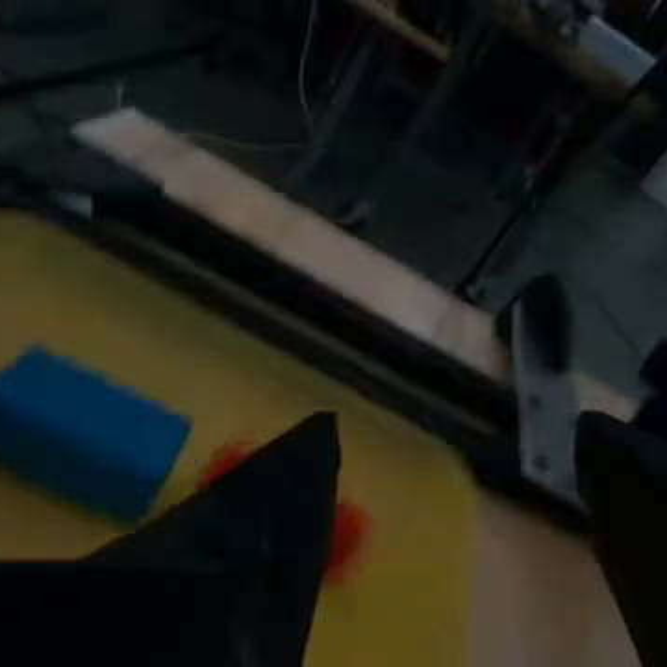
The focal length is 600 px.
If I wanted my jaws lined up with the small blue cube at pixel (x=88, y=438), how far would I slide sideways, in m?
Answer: Left 0.107 metres.
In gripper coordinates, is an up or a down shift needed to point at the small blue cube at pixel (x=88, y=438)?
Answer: Down.
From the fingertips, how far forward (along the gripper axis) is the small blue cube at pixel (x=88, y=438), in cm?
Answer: 6.4 centimetres.
